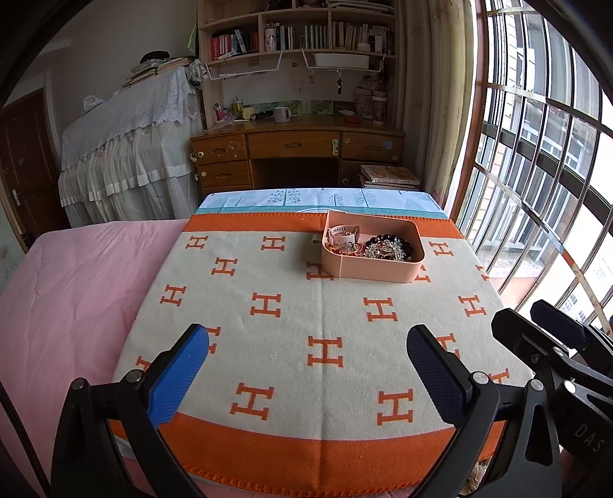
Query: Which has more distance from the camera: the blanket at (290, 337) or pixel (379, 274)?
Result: pixel (379, 274)
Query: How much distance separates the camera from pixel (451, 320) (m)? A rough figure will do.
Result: approximately 0.31 metres
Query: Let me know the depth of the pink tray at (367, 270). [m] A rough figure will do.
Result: approximately 0.37 metres
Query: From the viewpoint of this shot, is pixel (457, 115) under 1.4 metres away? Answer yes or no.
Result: yes
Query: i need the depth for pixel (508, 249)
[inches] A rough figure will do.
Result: approximately 48 inches
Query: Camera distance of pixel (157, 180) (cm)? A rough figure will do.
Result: approximately 117 centimetres
